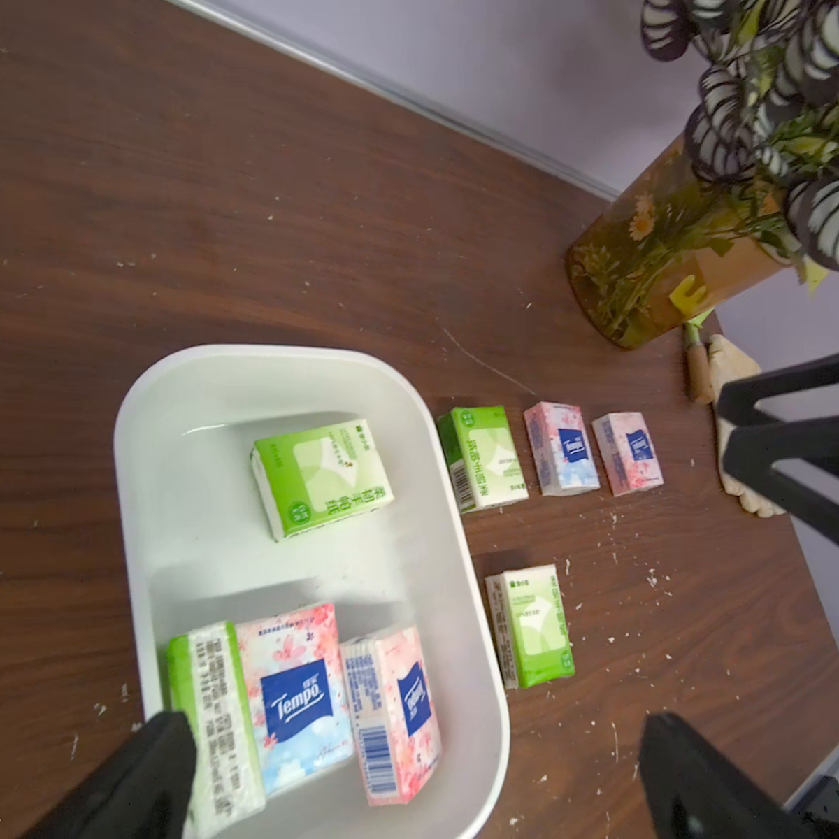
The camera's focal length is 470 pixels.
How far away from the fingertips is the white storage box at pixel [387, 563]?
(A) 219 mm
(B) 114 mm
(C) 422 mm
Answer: A
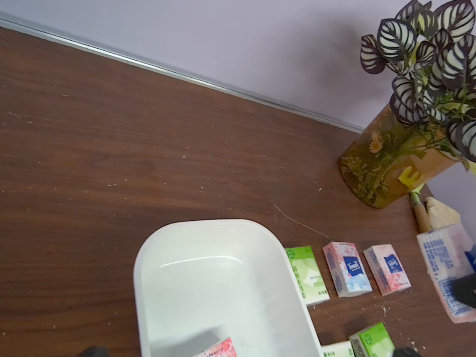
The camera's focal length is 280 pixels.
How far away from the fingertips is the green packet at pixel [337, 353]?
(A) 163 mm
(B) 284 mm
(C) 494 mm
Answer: B
